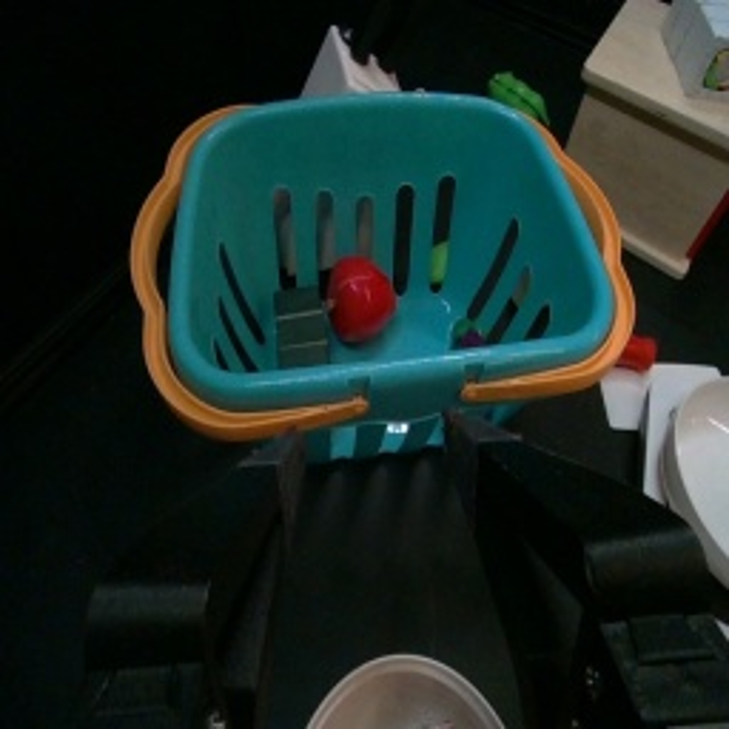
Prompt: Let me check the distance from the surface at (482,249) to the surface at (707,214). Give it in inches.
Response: 9.0 inches.

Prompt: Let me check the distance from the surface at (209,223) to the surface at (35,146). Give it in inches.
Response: 6.0 inches.

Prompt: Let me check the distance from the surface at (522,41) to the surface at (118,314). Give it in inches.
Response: 24.4 inches.

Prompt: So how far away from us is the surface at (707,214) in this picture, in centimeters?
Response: 40.9 centimeters.

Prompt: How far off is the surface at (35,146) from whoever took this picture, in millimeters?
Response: 319 millimeters.

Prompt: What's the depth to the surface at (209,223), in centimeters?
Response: 28.5 centimeters.

